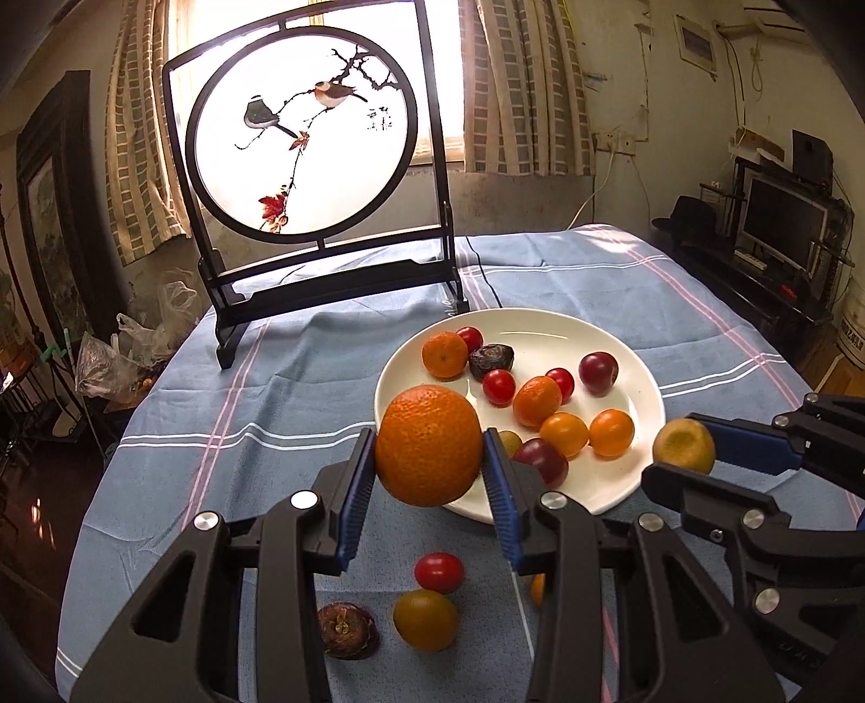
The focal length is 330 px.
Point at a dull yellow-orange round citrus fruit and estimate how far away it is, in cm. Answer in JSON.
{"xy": [431, 443], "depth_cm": 10.1}
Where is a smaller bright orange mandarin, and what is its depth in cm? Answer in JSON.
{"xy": [446, 352], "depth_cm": 31.0}
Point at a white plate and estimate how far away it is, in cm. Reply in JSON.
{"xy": [545, 340], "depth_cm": 35.3}
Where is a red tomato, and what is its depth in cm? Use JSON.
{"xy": [439, 572], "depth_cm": 16.8}
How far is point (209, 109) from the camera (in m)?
0.26
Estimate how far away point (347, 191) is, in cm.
37.9
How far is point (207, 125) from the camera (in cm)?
26.8
